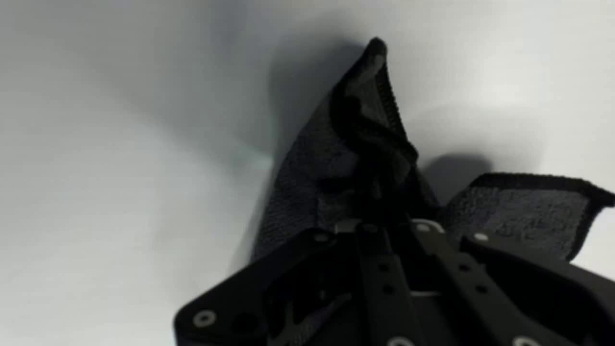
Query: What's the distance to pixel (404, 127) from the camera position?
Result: It's 17.9 cm away.
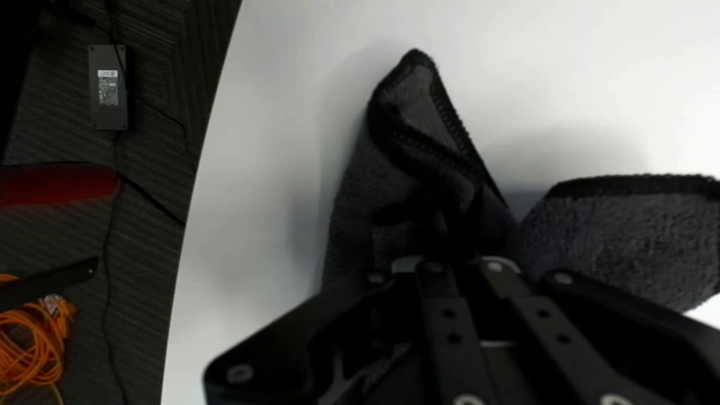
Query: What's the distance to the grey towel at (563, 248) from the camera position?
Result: It's 14.4 cm away.
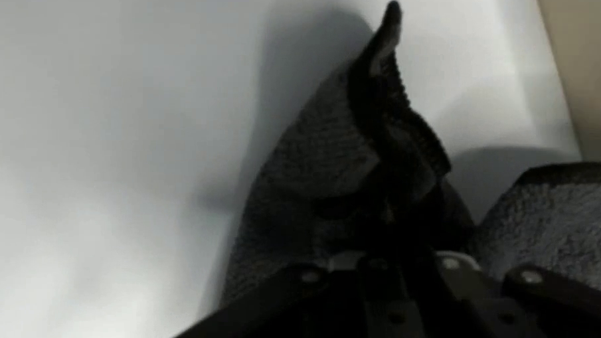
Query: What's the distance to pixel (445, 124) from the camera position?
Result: It's 18.0 cm away.
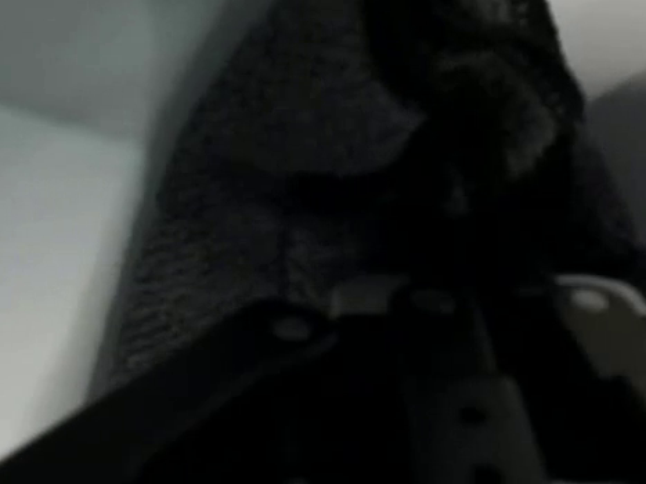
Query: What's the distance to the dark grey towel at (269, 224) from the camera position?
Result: It's 16.6 cm away.
